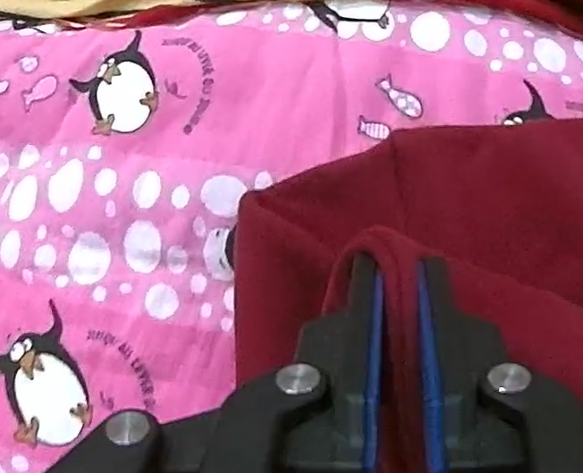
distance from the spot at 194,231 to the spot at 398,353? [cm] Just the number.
12.9
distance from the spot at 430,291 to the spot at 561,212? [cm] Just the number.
11.3
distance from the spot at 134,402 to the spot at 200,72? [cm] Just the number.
14.0
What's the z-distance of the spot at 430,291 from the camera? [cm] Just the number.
10.6
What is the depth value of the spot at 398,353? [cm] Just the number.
10.9
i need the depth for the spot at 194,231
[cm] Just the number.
22.0
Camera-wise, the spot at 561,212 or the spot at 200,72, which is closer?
spot at 561,212
